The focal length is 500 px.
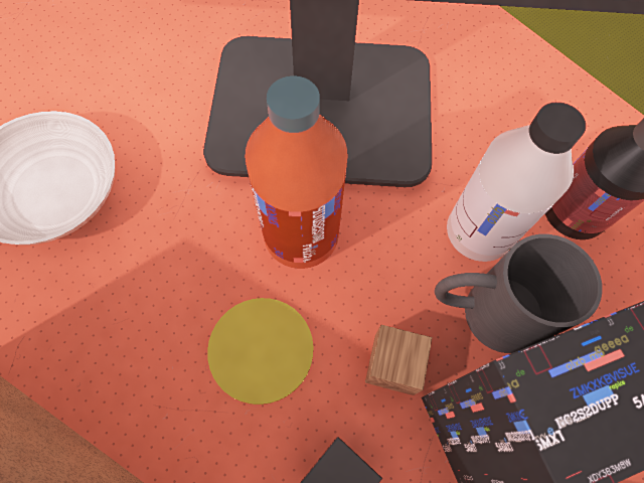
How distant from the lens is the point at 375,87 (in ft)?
1.666

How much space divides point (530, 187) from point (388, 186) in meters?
0.160

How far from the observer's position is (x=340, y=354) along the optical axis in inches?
16.21

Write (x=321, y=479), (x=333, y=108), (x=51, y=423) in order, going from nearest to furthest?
(x=321, y=479) → (x=51, y=423) → (x=333, y=108)

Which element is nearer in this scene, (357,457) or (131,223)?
(357,457)

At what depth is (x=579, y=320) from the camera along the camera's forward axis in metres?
0.329

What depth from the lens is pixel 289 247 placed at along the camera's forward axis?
15.61 inches

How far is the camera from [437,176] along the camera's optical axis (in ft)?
1.572

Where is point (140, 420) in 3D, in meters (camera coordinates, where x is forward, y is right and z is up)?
(0.390, -0.142, -0.140)

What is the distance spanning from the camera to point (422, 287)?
43.6 cm

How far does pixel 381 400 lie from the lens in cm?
39.8

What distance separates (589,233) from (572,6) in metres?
0.190

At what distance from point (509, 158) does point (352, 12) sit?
0.176m

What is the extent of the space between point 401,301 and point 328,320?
6.6 centimetres

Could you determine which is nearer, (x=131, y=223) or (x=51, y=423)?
(x=51, y=423)

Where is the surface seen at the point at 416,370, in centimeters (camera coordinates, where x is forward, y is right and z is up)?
(36.8, 7.0, -9.6)

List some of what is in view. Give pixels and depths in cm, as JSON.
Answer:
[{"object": "cube", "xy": [398, 360], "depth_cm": 37.1}, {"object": "mug", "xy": [536, 284], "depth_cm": 41.6}, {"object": "coaster", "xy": [260, 351], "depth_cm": 40.8}, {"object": "monitor", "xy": [361, 112], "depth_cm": 49.5}]

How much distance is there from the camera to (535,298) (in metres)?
0.428
